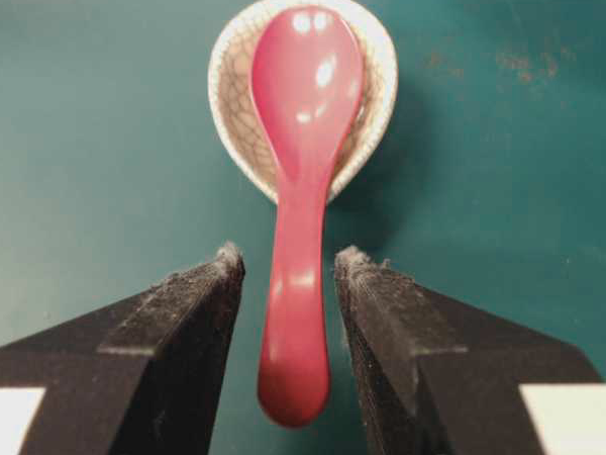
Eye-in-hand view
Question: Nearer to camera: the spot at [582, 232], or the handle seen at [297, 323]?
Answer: Pretty sure it's the handle seen at [297, 323].

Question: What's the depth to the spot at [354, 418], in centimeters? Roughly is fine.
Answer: Maybe 19 centimeters.

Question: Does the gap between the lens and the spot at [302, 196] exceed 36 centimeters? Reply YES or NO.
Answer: NO

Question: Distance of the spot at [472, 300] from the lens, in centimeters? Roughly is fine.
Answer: Somewhere near 21 centimeters.

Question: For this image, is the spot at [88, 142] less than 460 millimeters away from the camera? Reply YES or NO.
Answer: YES

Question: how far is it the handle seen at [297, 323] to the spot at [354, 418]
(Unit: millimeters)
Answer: It comes to 47 millimeters.

